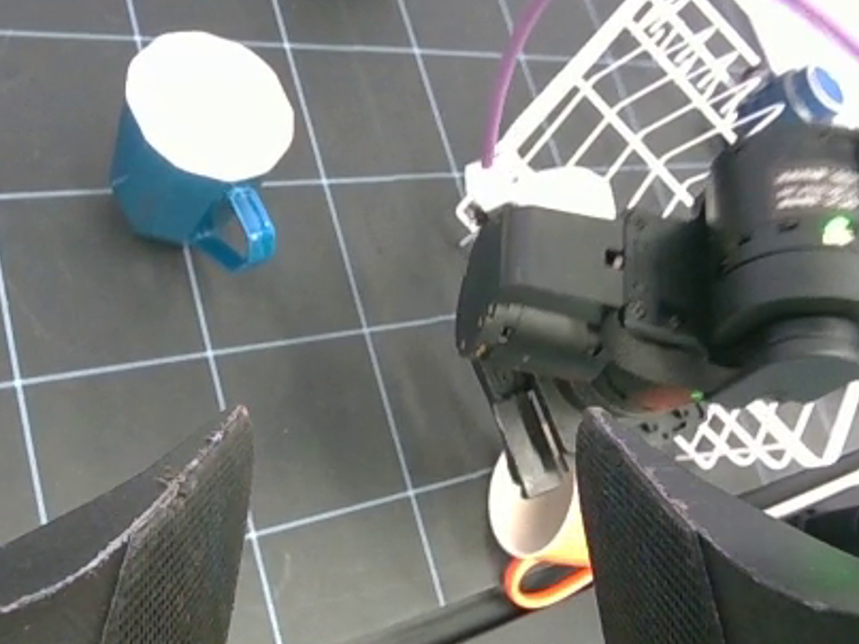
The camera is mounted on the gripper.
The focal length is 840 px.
Looking at the picture, what's the actual width of the blue cup at column 205, row 126 in inches? Leave out the unit.
3.1
What size is the blue cup at column 205, row 126 along its longest edge in inches? Leave out the unit.
4.5
dist the blue cup at column 205, row 126 to the mug at column 538, row 529 in inches? Leave out the unit.
12.2
